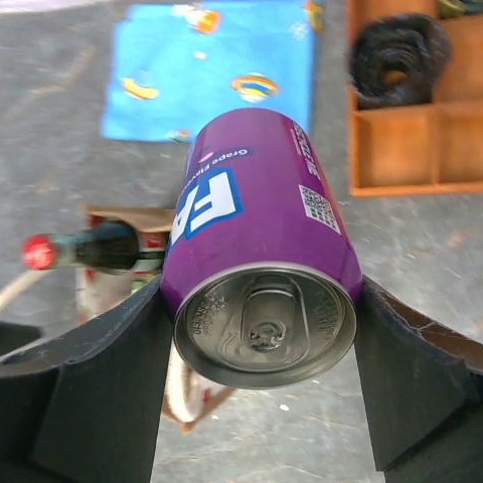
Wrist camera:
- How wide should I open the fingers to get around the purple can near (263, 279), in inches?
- It's about 2.3 in across.
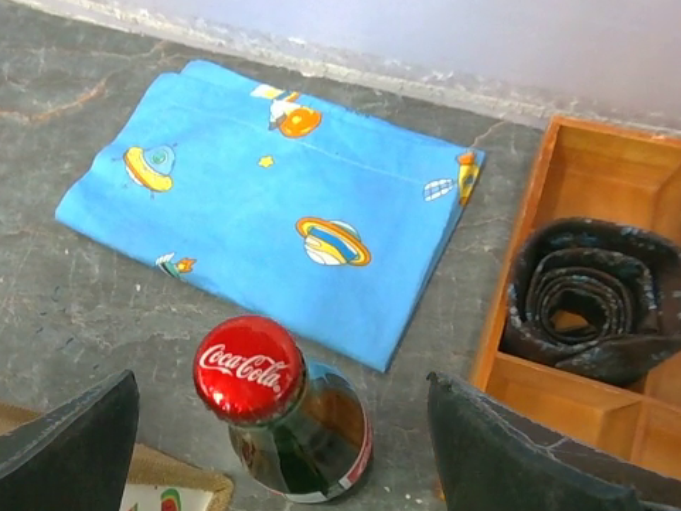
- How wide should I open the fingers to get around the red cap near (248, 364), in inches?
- It's about 1.0 in across.
